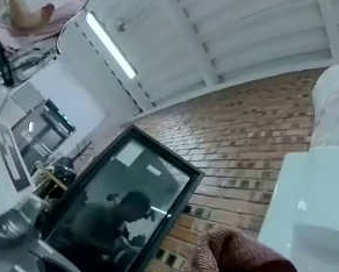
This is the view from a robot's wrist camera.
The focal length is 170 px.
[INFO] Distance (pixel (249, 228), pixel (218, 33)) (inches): 92
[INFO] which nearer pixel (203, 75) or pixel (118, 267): pixel (118, 267)
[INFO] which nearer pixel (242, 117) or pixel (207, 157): pixel (207, 157)
